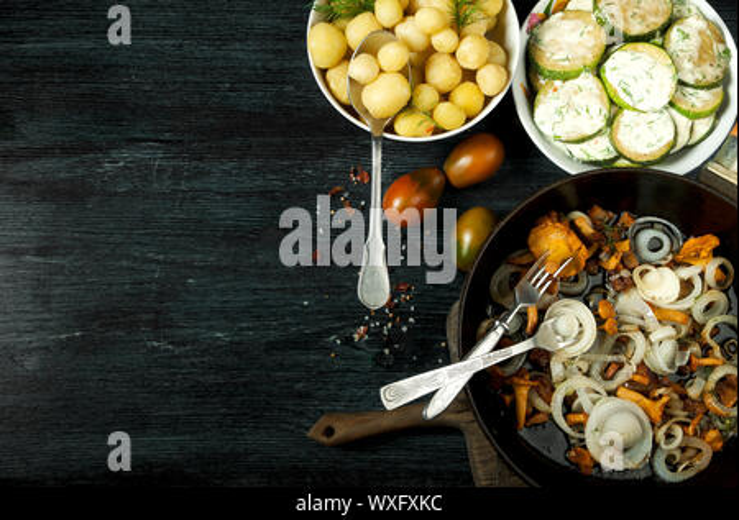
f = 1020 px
Quick check: how far is the spot at [55, 325] from the spot at [619, 145]?
[a] 45cm
[b] 94cm
-> [a] 45cm
Can you tell how far the red tomato at [475, 159] is from the camera?
[a] 20cm
[b] 40cm
[c] 11cm
[d] 77cm
-> [d] 77cm
distance camera the boiled baby potato at [386, 95]
[a] 127cm
[b] 224cm
[c] 72cm
-> [c] 72cm
What distance separates the fried chanterelle mushroom at [559, 243] from the camera?
[a] 72cm
[b] 143cm
-> [a] 72cm
I'd like the distance from the camera to the silver spoon at [373, 245].
[a] 76cm
[b] 156cm
-> [a] 76cm
